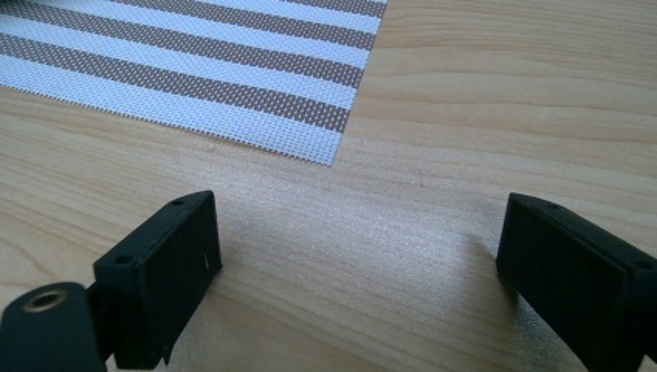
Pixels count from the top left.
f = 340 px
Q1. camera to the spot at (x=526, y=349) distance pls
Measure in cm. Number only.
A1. 9.0

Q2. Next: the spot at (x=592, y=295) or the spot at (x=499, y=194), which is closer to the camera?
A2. spot at (x=592, y=295)

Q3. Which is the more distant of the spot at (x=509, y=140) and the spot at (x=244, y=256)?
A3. spot at (x=509, y=140)

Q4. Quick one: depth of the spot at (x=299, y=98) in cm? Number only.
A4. 13.2

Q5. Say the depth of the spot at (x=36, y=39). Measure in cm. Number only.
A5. 14.8

